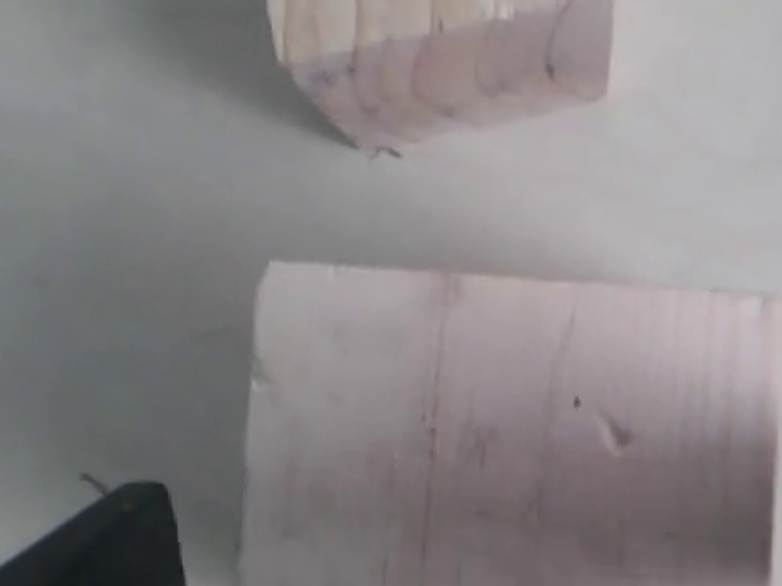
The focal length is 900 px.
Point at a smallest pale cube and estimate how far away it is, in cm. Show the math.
Location: (435, 8)
Edges: (271, 17), (611, 17)
Size in pixels = 611 - 271 = 340 px
Actual size ≈ 6.1 cm
Distance = focal length · actual size / size in pixels = 900 · 6.1 / 340 = 16.1 cm
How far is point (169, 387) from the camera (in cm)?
22.1
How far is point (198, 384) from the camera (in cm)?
22.0
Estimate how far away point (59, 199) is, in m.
0.226
